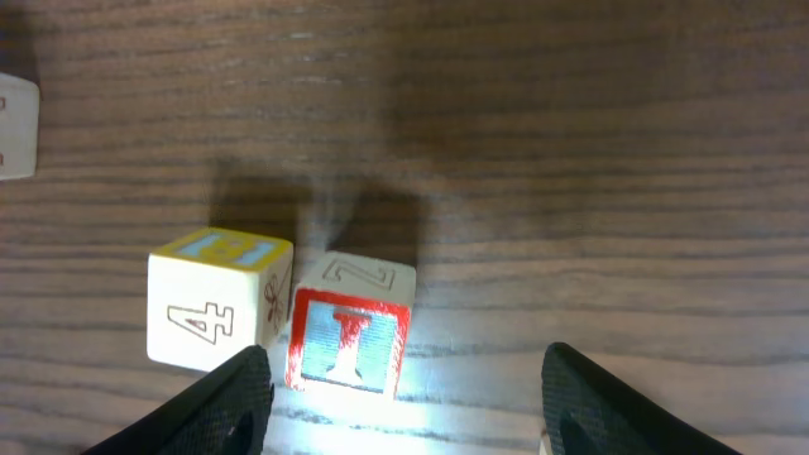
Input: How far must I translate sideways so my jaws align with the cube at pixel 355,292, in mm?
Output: Left by 11 mm.
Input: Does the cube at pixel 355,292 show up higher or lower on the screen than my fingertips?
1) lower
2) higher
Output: 2
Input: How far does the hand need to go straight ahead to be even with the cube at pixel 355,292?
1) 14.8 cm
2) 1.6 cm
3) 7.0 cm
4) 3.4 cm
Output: 2
